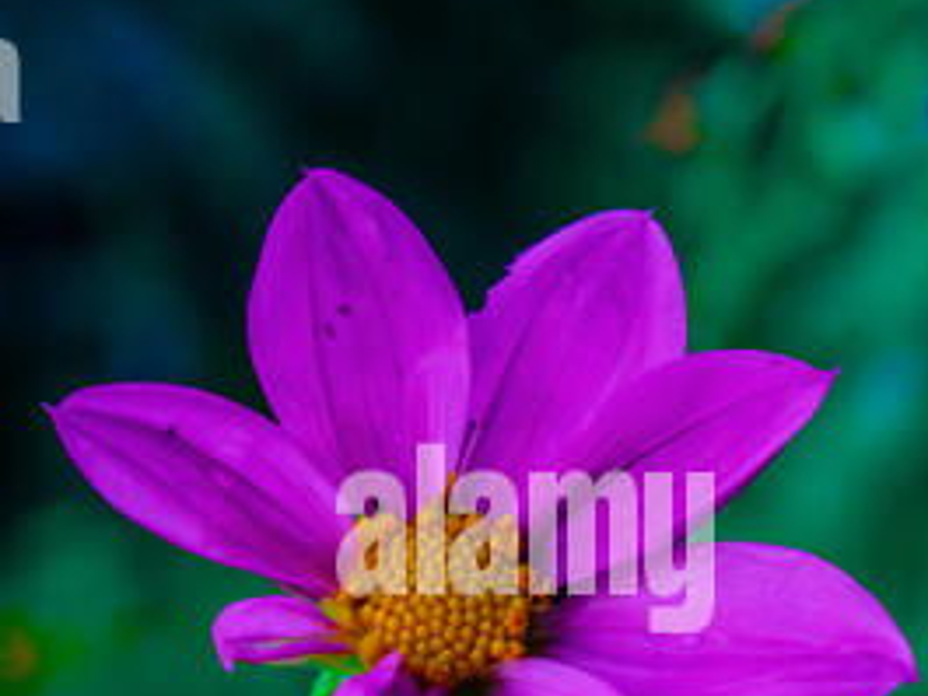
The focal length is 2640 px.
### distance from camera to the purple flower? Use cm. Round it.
29

